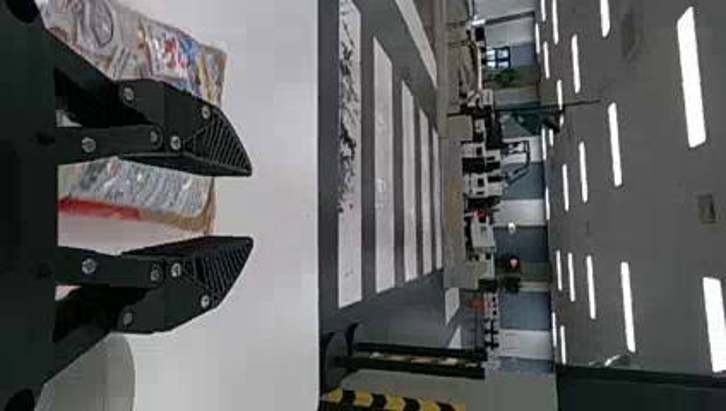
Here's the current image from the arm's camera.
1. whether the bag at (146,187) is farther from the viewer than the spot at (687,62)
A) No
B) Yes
A
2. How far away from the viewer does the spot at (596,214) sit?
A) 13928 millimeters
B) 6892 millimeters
B
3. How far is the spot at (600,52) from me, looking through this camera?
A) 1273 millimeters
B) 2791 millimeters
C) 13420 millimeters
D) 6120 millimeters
D
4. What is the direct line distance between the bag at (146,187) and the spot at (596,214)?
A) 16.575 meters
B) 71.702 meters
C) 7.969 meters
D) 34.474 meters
C
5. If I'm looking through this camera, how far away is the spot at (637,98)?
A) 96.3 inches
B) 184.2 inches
B
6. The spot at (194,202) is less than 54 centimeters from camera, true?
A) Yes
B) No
A
